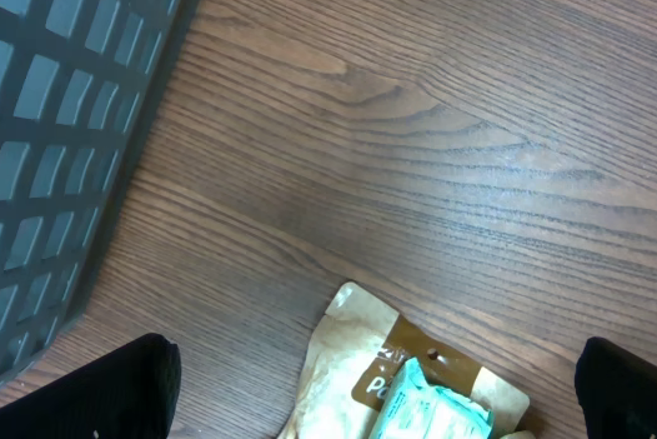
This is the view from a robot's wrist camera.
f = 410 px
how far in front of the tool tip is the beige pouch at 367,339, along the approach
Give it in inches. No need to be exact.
5 inches
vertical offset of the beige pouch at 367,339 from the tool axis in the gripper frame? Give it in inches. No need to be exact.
5 inches down
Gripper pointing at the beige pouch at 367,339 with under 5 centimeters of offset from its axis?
No
